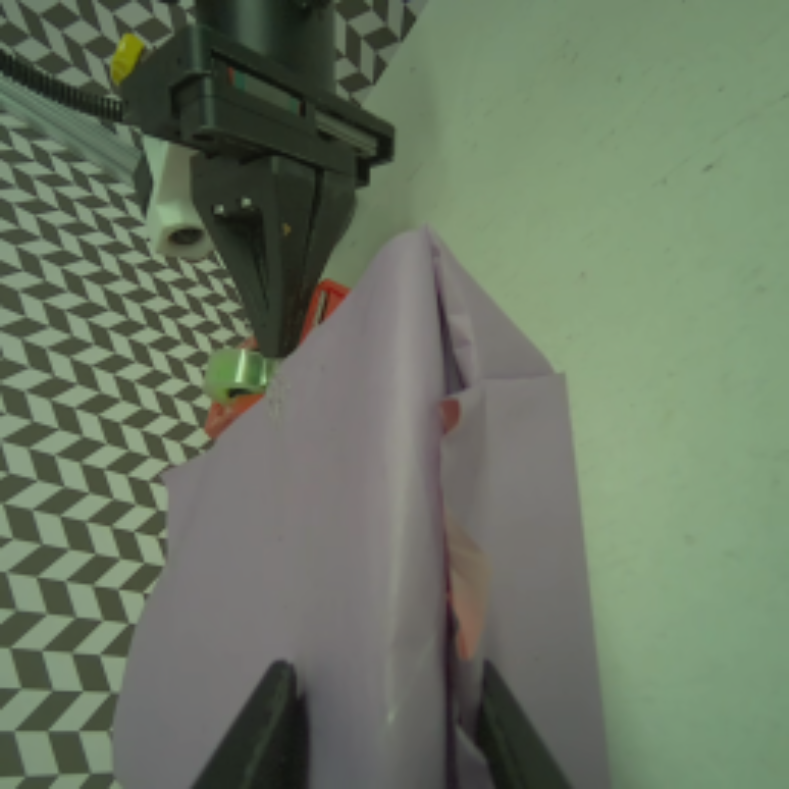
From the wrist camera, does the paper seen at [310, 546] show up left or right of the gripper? Left
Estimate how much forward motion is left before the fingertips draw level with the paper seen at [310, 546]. 2.6 centimeters
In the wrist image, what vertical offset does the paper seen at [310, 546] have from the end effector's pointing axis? Up 0.8 centimeters
